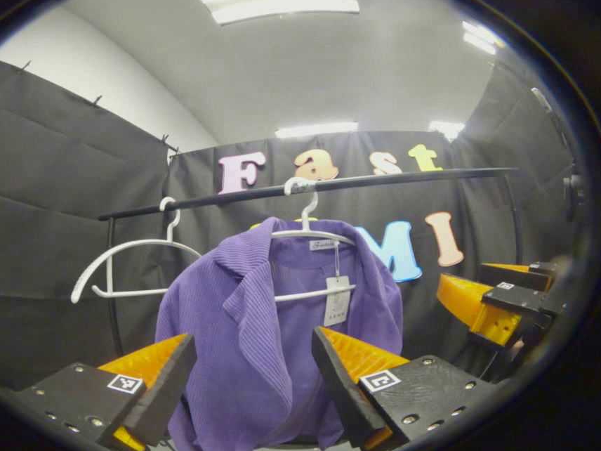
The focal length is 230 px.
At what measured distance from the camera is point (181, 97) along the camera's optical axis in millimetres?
1870

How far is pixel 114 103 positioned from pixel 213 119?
62.82 inches

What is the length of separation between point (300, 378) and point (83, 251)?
3.119 feet

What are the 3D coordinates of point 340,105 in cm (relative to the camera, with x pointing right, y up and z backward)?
(61.1, 169.7, -247.4)

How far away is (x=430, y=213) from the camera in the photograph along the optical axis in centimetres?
94.9

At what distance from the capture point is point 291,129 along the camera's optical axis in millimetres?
2814

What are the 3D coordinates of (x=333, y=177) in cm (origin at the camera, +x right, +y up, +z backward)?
(18.3, 28.1, -115.0)

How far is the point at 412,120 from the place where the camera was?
2.575 m

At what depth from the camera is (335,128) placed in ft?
9.520

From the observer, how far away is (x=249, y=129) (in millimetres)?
2758

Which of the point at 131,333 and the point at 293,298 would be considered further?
the point at 131,333

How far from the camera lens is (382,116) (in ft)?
8.593

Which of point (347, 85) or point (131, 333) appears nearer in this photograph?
point (131, 333)

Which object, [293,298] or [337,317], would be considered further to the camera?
[337,317]

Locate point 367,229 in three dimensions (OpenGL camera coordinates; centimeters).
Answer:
(31.1, -2.1, -100.2)

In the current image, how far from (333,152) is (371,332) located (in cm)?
111.0

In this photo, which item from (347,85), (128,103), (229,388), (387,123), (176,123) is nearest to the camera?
(229,388)

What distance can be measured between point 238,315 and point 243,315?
13 millimetres

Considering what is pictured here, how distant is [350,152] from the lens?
1.193 meters

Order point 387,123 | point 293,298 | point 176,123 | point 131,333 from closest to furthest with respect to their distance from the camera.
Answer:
point 293,298 < point 131,333 < point 176,123 < point 387,123

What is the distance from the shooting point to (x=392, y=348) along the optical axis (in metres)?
0.296

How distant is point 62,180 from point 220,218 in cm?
82.3

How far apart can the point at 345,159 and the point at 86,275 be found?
1224mm
